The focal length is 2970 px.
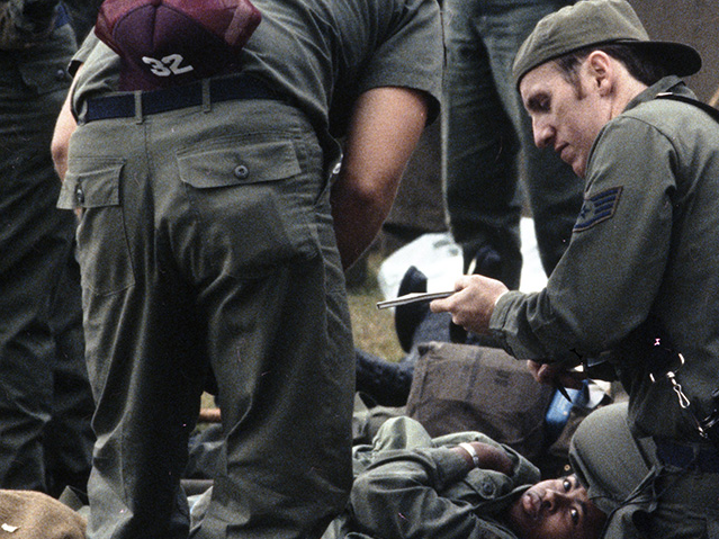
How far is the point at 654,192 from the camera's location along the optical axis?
551 cm

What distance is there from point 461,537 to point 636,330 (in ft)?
4.86

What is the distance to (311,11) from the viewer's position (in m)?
5.19

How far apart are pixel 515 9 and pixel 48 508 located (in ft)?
16.5

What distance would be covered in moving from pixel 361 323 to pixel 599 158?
27.3 feet

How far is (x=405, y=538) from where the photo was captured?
7003 millimetres

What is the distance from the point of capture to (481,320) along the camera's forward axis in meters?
6.15

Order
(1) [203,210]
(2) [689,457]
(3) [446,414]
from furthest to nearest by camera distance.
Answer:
1. (3) [446,414]
2. (2) [689,457]
3. (1) [203,210]

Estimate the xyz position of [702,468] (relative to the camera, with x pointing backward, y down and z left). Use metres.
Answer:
(-5.68, 0.38, -0.66)

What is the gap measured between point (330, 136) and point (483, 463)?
9.30ft

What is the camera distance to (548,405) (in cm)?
880

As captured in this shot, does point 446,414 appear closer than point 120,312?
No

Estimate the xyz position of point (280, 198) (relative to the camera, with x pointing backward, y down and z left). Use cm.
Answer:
(-488, -12, 13)

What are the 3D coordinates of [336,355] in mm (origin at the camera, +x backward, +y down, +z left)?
(-5027, 145, 38)

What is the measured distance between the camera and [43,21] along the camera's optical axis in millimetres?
8364

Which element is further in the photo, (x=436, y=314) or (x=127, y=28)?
(x=436, y=314)

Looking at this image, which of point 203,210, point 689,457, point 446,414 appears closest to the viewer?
point 203,210

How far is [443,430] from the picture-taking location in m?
8.63

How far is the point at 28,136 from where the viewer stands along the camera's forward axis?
854 centimetres

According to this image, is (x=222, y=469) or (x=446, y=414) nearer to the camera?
(x=222, y=469)

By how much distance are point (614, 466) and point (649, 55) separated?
0.89 meters

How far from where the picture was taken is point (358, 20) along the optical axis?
5367 mm

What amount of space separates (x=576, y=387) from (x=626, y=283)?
3.44ft
